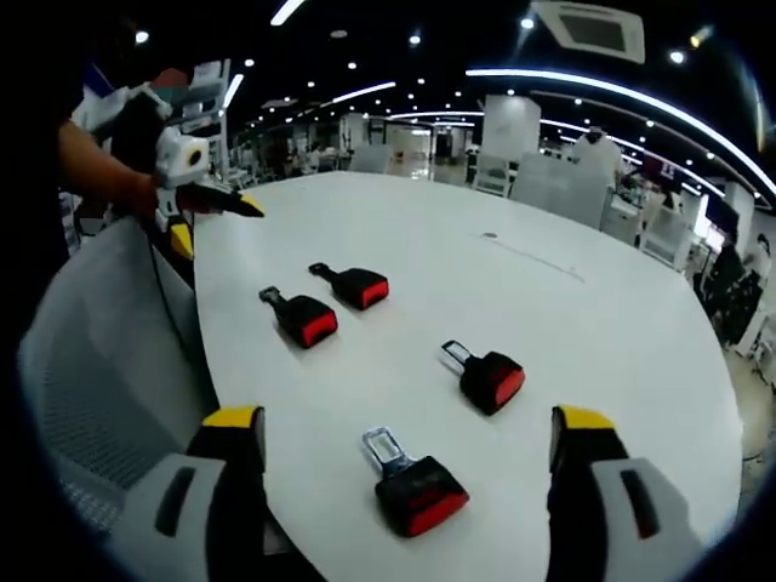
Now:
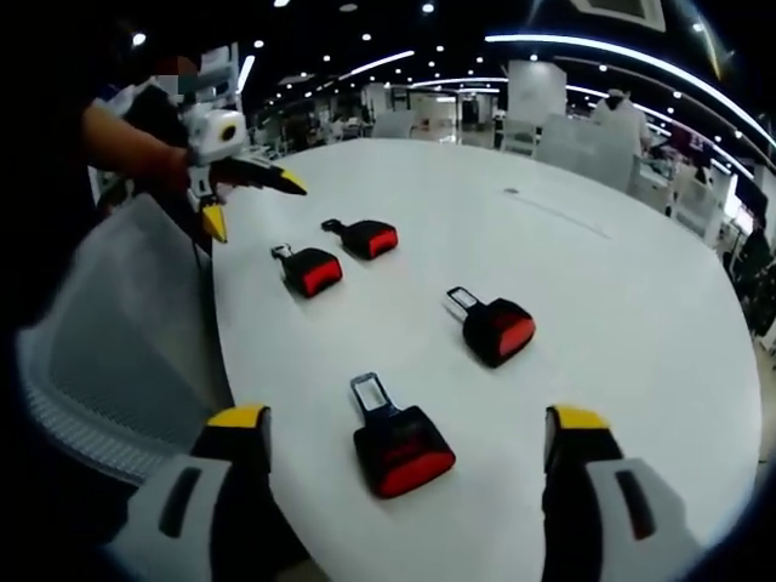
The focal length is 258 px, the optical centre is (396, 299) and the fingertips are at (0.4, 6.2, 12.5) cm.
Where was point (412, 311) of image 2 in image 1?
[409, 364]
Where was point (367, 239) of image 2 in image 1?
[360, 290]
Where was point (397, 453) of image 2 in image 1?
[420, 499]
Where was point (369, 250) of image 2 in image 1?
[361, 301]
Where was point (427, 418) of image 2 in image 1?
[442, 467]
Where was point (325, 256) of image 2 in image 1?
[320, 306]
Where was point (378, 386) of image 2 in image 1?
[391, 439]
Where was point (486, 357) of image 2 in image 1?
[483, 406]
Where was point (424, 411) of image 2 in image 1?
[438, 460]
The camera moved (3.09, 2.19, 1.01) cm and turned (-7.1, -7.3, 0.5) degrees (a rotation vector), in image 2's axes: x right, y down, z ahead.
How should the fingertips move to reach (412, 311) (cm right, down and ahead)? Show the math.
Same point in image 1: (409, 364)
Lens distortion: small
Without the rotation = (409, 364) rotated by (7.1, 7.3, -0.5) degrees = (442, 331)
Shift in x = 442 - 412 = 30 px
Pixels from centre = 442 - 396 = 46 px
Depth = (focal length * move right - pixels from centre * move ahead) / shift = (258 * 3.09 - 46 * 1.01) / 30 = (797.22 - 46.46) / 30 = 750.76 / 30 = 25.0 cm
Right of the camera = (x - centre x) * depth / focal length = (412 - 396) * 25.0 / 258 = 1.6 cm
Down from the camera = (y - centre y) * depth / focal length = (311 - 299) * 25.0 / 258 = 1.2 cm
Offset = (right, down, depth) - fingertips = (1.6, 1.2, 25.0) - (0.4, 6.2, 12.5) = (1.2, -5.0, 12.5) cm
Is that point where the fingertips would close? no
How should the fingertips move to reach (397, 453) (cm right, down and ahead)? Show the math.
Same point in image 1: (420, 499)
Lens distortion: too large to triangulate
Estimated depth ~ 12.0 cm
Right of the camera ~ 0.1 cm
Down from the camera ~ 8.3 cm
Offset = (right, down, depth) - fingertips = (0.1, 8.3, 12.0) - (0.4, 6.2, 12.5) = (-0.3, 2.1, -0.5) cm
Is that point where the fingertips would close? no
